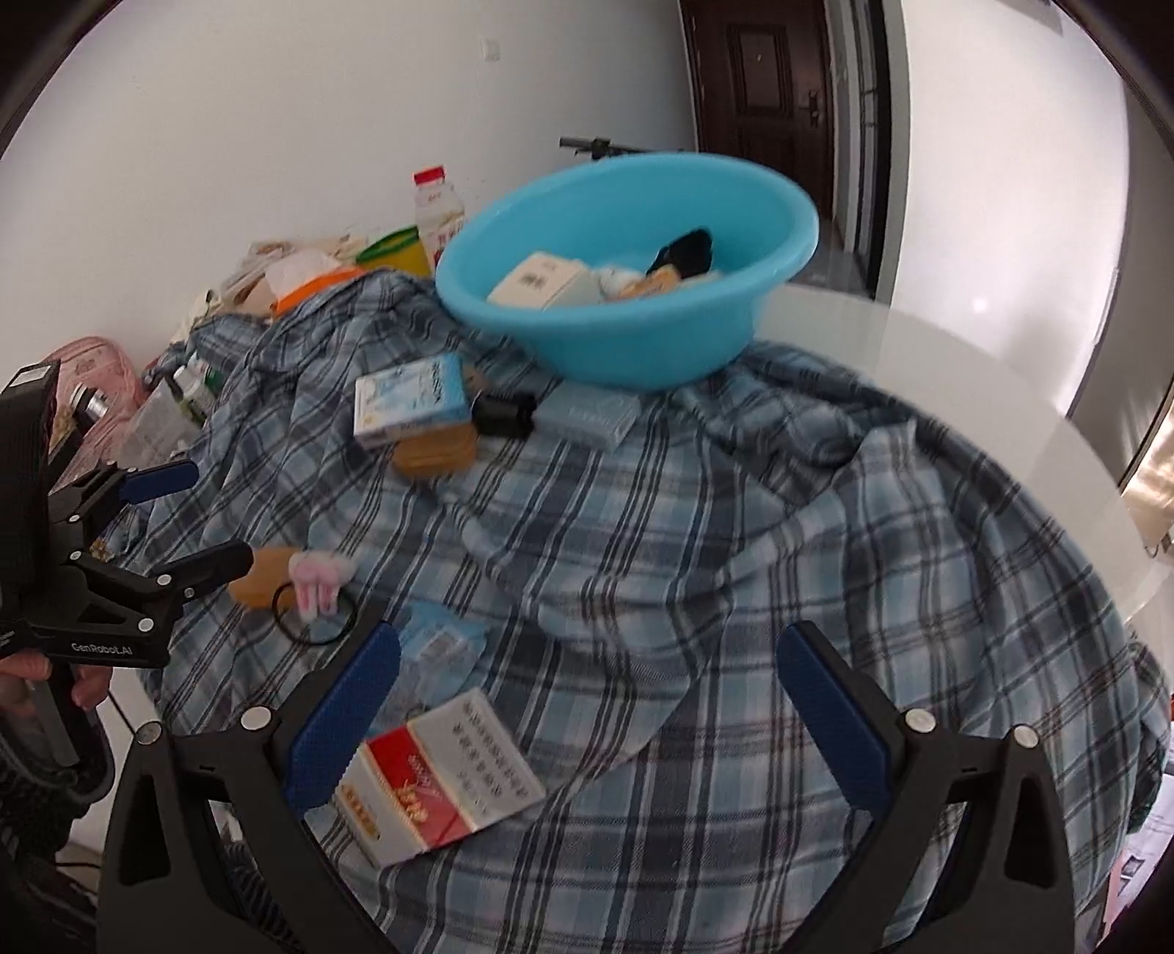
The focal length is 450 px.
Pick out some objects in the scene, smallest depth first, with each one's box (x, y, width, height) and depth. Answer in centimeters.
1. red and white box: [335, 689, 210, 179]; 14.9 cm
2. clear blue plastic packet: [368, 601, 119, 137]; 19.4 cm
3. pink bunny hair tie: [288, 550, 69, 75]; 23.0 cm
4. white box: [488, 252, 116, 58]; 29.0 cm
5. blue and white box: [354, 353, 117, 95]; 30.6 cm
6. blue plastic basin: [437, 153, 382, 238]; 31.6 cm
7. black cylindrical object: [472, 392, 66, 48]; 31.7 cm
8. plastic bottle with red cap: [414, 166, 52, 107]; 45.8 cm
9. yellow and green container: [355, 226, 77, 52]; 57.2 cm

